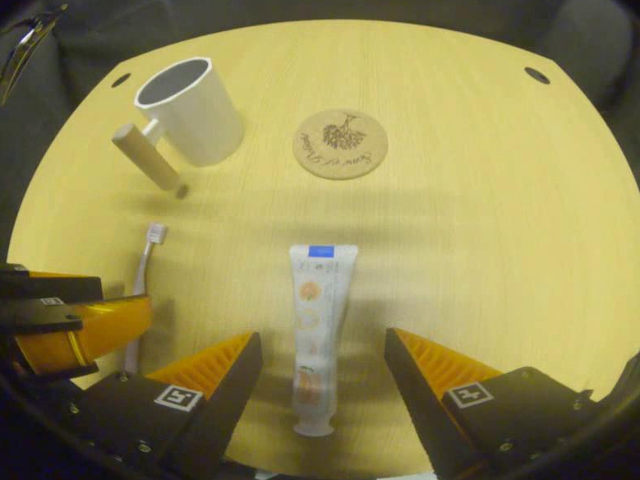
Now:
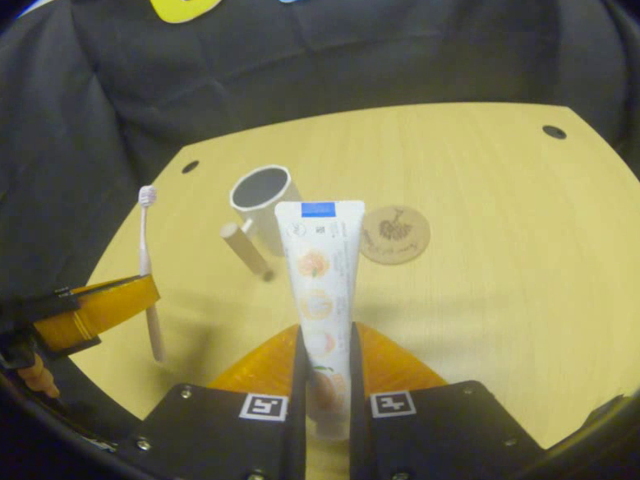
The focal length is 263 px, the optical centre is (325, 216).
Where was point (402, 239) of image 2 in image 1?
[351, 149]
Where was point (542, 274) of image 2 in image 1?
[520, 214]
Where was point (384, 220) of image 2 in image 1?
[329, 124]
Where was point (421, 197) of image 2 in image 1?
[378, 106]
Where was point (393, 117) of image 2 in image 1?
[356, 29]
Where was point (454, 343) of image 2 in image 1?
[414, 286]
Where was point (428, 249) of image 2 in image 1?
[384, 163]
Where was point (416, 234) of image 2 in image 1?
[369, 144]
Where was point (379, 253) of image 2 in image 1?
[321, 163]
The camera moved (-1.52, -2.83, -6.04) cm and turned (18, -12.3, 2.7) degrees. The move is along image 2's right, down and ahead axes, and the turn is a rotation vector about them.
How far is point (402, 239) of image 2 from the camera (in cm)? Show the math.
In image 1: (351, 149)
Lens distortion: too large to triangulate
Depth by eye ~ 29.3 cm
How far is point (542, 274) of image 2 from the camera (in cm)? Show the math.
In image 1: (520, 214)
Lens distortion: too large to triangulate
Depth by eye ~ 21.0 cm
